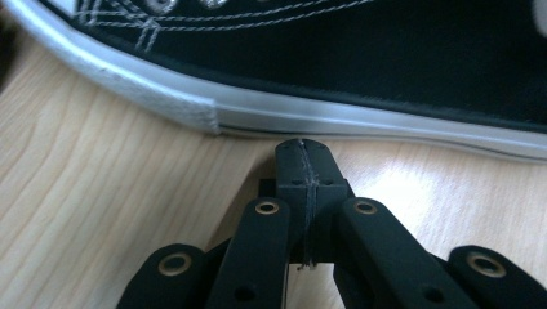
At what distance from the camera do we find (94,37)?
0.088 metres

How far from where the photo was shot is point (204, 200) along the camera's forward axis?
11.0cm

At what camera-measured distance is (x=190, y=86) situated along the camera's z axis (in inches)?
3.56

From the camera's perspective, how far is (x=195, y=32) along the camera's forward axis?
0.279 ft

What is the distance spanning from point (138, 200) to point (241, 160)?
4.3cm

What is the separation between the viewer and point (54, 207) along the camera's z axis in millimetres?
109

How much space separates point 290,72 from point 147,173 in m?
0.070

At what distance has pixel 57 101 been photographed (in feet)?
0.390

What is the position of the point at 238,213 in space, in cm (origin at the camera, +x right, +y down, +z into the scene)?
(-1.4, 2.3, 10.9)

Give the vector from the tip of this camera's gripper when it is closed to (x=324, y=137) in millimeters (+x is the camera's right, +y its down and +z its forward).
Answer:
(11, -15, 1)

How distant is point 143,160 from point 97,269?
0.044 m

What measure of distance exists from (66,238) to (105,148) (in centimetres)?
3.7

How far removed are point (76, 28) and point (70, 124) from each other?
0.150 feet

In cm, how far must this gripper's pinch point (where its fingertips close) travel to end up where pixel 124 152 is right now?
7.1

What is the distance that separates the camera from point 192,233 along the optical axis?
0.352ft

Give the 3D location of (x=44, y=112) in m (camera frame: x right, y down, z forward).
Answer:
(-0.097, -0.018, 0.117)

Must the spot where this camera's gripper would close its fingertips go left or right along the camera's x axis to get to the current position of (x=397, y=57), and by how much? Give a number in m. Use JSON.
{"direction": "right", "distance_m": 0.028}

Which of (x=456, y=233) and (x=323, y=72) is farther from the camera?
(x=456, y=233)

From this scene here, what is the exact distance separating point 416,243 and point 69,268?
0.118m

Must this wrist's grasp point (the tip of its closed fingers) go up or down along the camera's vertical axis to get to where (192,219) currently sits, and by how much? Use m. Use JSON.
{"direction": "down", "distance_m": 0.018}

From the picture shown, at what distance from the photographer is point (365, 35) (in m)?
0.083

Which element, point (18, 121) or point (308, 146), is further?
point (18, 121)

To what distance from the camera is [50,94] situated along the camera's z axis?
11.9 centimetres

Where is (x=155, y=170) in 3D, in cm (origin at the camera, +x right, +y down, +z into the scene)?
(-4.8, 0.6, 11.3)
